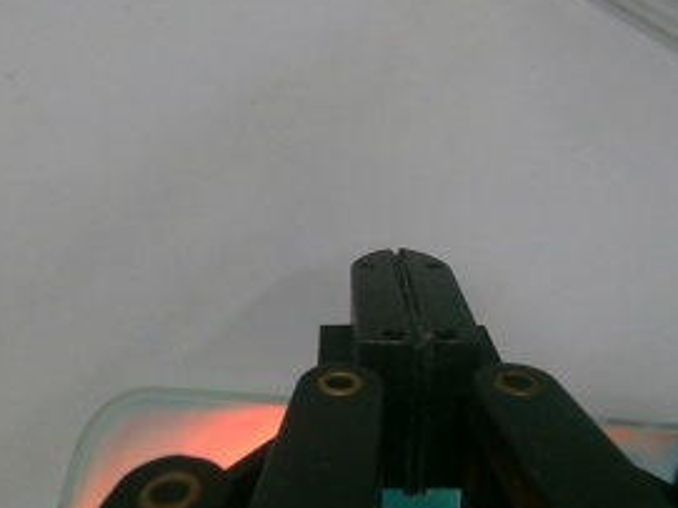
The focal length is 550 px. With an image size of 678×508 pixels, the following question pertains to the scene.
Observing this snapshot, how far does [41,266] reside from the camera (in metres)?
0.129

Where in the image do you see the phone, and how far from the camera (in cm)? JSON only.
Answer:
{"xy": [173, 431], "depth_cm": 10.9}

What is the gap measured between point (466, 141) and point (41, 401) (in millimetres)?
117

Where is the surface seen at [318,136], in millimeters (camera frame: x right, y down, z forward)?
(-5, -31, 145)

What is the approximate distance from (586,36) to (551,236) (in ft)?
0.238

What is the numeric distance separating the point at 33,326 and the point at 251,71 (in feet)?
0.295

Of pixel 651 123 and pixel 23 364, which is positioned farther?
pixel 651 123

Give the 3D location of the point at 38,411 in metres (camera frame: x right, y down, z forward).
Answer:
(-0.063, 0.033, 0.112)

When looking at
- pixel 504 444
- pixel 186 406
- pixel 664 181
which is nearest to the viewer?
pixel 504 444

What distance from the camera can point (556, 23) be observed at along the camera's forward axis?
163mm

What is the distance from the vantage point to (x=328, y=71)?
6.18 inches

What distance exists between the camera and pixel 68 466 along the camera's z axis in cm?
10.6

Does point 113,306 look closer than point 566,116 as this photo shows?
Yes

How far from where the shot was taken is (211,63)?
0.528ft

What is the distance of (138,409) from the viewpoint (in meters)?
0.111

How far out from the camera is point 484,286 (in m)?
0.122

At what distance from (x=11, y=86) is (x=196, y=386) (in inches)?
4.41

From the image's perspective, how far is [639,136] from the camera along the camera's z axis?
14.1cm
